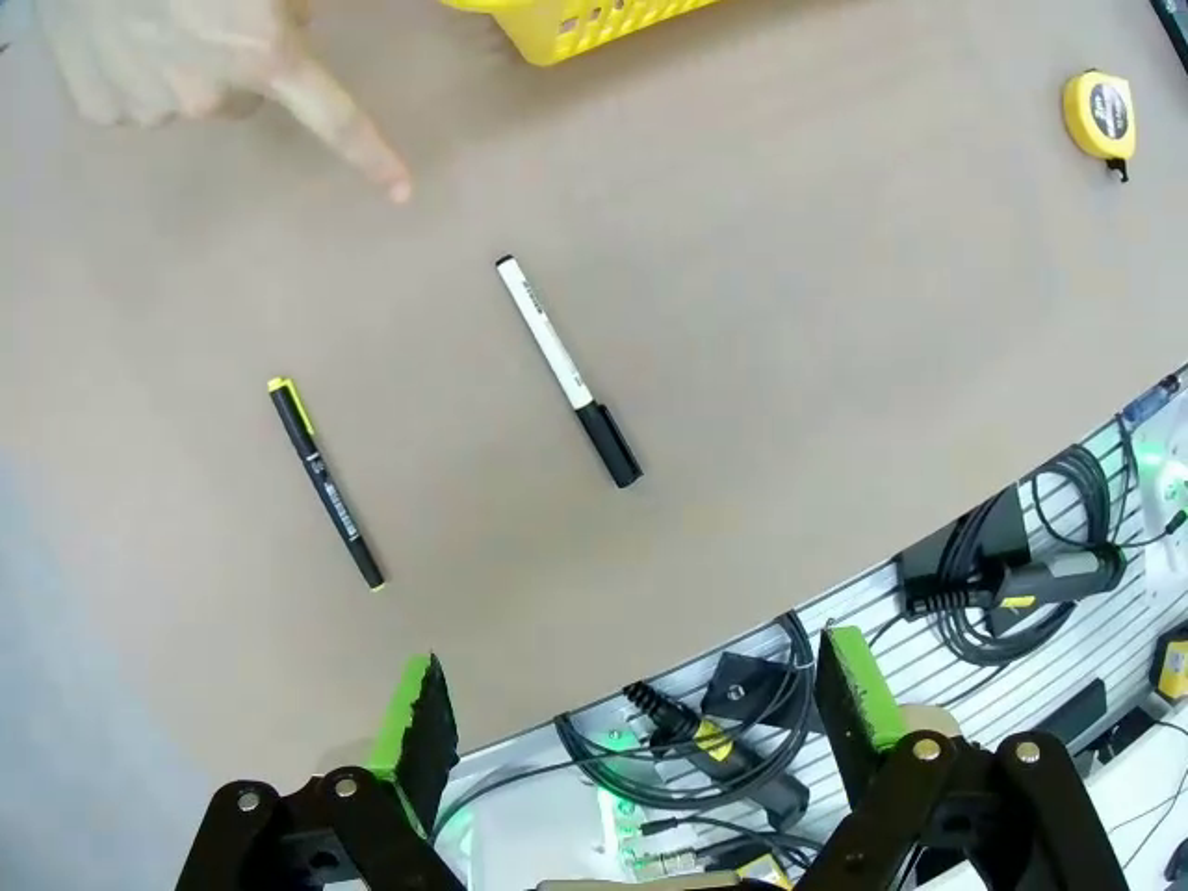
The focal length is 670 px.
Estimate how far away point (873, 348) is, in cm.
36.0
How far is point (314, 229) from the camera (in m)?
0.329
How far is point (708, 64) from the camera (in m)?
0.318
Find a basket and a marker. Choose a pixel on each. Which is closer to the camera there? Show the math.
Basket: pixel (550, 32), depth ≈ 25.3 cm
Marker: pixel (596, 418), depth ≈ 35.2 cm
Compare the depths: 25.3 < 35.2
Closer to the camera: basket
